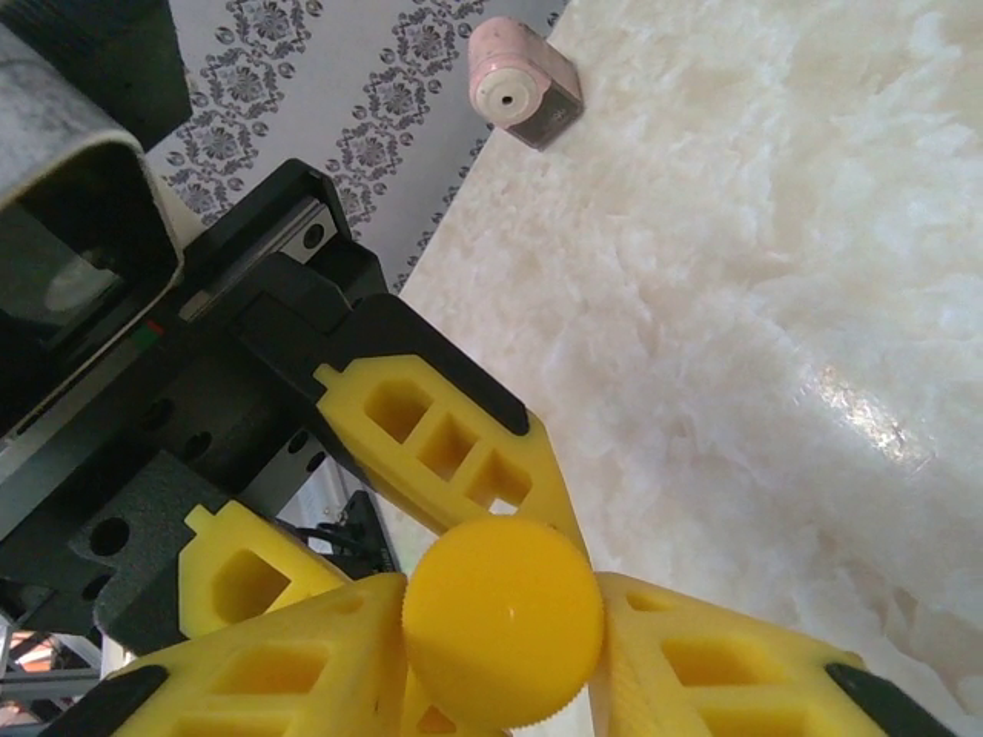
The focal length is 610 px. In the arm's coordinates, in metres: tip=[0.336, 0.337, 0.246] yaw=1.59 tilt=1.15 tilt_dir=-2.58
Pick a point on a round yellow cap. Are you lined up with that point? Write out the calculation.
Round yellow cap: at (503, 610)
Where the gripper would land if lowered vertically: (949, 634)
Gap right in the image ≈ 0.016 m (measured parallel to the ground, though from here the point appears left of the landing spot)
Gap up in the image ≈ -0.002 m
Image right, in the arm's axes = (cos(yaw), sin(yaw)) = (cos(1.59), sin(1.59)) = (-0.019, 1.000)
Image up, in the arm's axes = (-sin(yaw), cos(yaw)) = (-1.000, -0.019)
Move = gap right * image right + gap up * image up = 0.016 * (-0.019, 1.000) + (-0.002) * (-1.000, -0.019) = (0.002, 0.016) m
New position = tip + move = (0.336, 0.337) + (0.002, 0.016) = (0.338, 0.353) m
Distance to move = sqrt(0.002^2 + 0.016^2) = 0.016 m
Lined up (within 0.02 m)? 0.016 < 0.02, so yes
